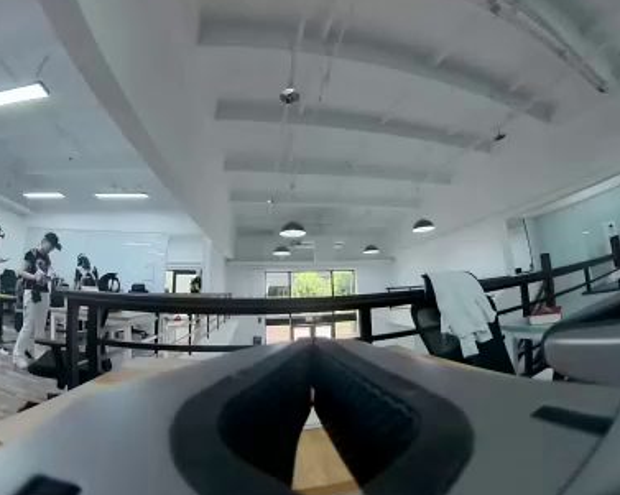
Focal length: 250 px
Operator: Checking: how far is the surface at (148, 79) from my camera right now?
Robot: 135 cm
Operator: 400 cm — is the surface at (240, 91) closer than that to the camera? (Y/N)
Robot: Y
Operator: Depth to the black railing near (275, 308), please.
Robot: 117 cm
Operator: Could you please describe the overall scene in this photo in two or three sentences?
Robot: The photo shows a bright, white-walled indoor workspace with a high ceiling, hanging dome lamps and a dark railing running across the view. A person in a dark cap and light trousers stands on the left near some desks, and glass doors or windows at the far end show greenery outside. The gripper's dark fingers fill the bottom of the picture, above a wooden-looking surface.
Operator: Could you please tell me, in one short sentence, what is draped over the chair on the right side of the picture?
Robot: It is a white piece of cloth, possibly a garment or towel.
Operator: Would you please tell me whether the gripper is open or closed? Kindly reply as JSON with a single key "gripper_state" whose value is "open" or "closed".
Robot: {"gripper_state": "closed"}
